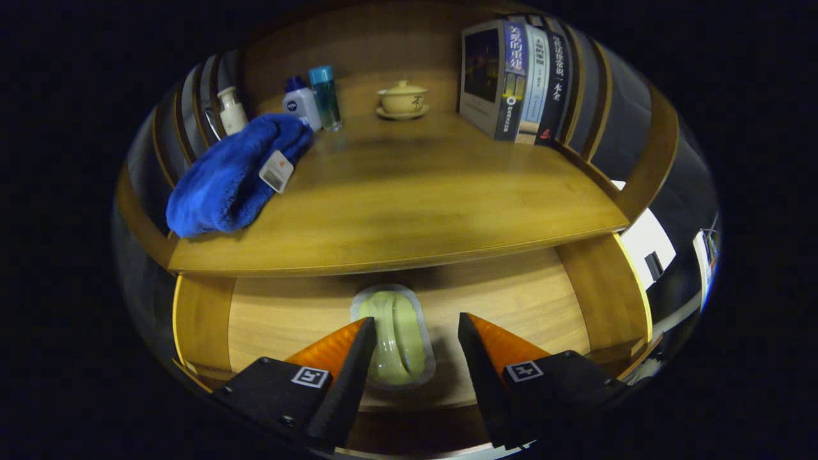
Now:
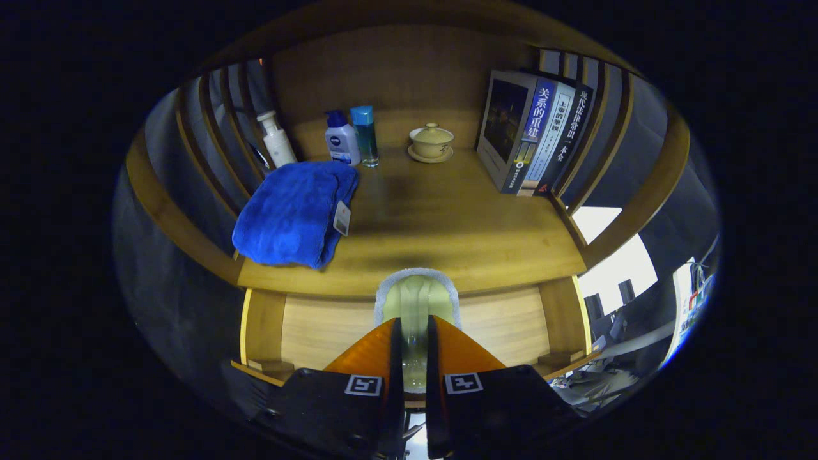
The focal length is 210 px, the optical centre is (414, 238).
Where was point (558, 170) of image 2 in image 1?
[558, 113]
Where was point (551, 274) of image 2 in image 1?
[589, 225]
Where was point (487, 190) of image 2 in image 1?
[477, 140]
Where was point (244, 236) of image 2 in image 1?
[173, 205]
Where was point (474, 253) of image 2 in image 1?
[471, 198]
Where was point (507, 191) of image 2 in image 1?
[502, 137]
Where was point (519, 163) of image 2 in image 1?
[510, 99]
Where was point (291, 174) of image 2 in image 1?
[235, 135]
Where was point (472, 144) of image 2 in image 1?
[453, 105]
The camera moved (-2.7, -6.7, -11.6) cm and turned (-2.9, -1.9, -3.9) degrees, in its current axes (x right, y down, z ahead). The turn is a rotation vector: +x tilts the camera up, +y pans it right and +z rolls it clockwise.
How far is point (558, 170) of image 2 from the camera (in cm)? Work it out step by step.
Match in image 1: (558, 113)
Lens distortion: too large to triangulate
Estimated depth ≈ 29.2 cm
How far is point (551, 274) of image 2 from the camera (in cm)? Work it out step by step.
Match in image 1: (589, 225)
Lens distortion: too large to triangulate
Estimated depth ≈ 25.4 cm
